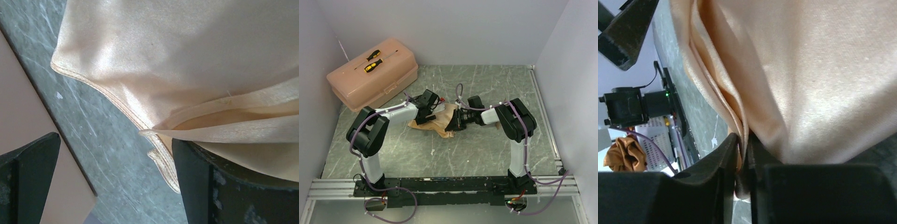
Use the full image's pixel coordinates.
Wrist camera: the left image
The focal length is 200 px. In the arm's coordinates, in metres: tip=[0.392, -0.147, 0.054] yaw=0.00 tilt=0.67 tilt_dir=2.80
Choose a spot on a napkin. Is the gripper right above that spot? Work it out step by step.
Napkin: pixel (187, 49)
Going straight down, the gripper lands at: (137, 115)
Error right in the picture ~ 0.029 m
Error up in the picture ~ 0.063 m
Picture right, in the arm's axes = (cos(yaw), sin(yaw)) = (cos(0.00), sin(0.00)) = (1.000, 0.000)
Picture up, in the arm's axes = (-sin(yaw), cos(yaw)) = (0.000, 1.000)
Move = error right * picture right + error up * picture up = 0.029 * (1.000, 0.000) + 0.063 * (0.000, 1.000) = (0.029, 0.063) m
New position = tip + move = (0.392, -0.147) + (0.029, 0.063) = (0.421, -0.084) m
Distance to move = sqrt(0.029**2 + 0.063**2) = 0.069 m
Lined up (within 0.02 m)? 0.069 >= 0.02, so no
